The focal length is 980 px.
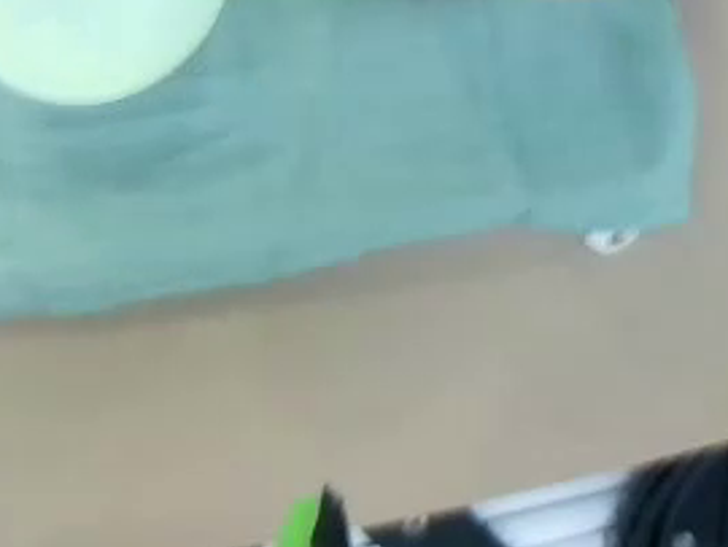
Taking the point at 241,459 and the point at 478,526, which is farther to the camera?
the point at 478,526

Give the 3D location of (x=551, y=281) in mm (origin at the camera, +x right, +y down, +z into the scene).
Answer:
(92, 5, 476)

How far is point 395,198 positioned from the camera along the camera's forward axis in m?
0.427

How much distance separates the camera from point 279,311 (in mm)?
449

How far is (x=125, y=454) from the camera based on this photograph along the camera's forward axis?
0.449m

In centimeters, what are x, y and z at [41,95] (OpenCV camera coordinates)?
(-12.2, -6.3, 34.9)

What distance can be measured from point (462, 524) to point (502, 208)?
276mm

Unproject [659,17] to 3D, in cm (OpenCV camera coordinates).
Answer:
(13.2, -11.5, 41.4)

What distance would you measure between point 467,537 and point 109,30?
1.390ft

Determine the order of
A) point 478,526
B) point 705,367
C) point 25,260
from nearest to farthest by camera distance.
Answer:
1. point 25,260
2. point 705,367
3. point 478,526

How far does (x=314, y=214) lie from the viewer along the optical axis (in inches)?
16.58

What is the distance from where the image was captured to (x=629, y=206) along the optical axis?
43.6cm

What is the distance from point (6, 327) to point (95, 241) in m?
0.064

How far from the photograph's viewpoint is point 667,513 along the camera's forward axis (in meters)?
0.631

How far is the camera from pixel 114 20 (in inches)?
13.79

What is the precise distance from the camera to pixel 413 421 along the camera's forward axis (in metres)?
0.478

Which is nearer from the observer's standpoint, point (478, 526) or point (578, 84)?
point (578, 84)

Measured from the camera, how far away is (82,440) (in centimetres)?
44.3

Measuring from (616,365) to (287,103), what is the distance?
0.217 metres

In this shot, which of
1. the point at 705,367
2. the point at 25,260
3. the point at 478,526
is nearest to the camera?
the point at 25,260

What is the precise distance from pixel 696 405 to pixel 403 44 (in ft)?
0.815

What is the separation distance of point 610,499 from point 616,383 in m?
0.200
